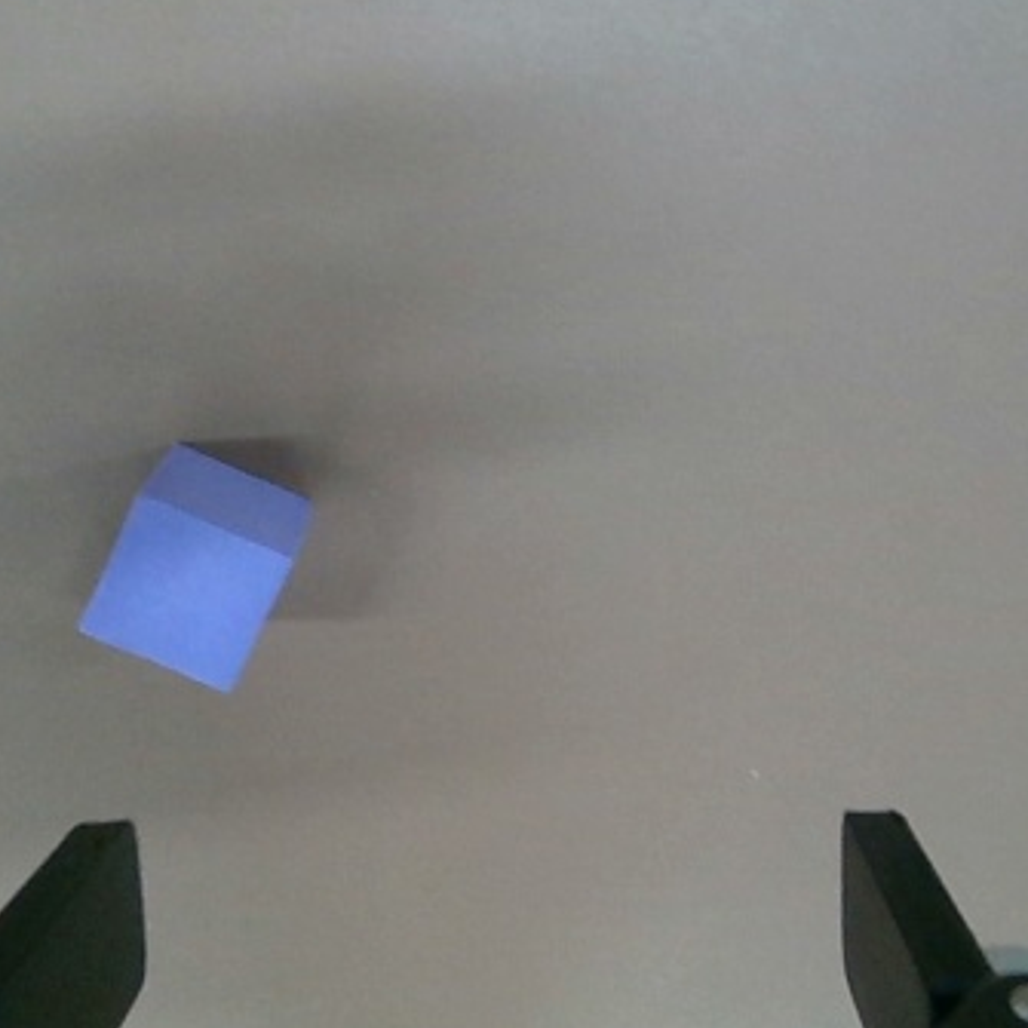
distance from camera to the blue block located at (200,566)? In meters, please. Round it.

~0.43 meters.

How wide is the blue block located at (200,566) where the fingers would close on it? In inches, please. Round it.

~2 inches.

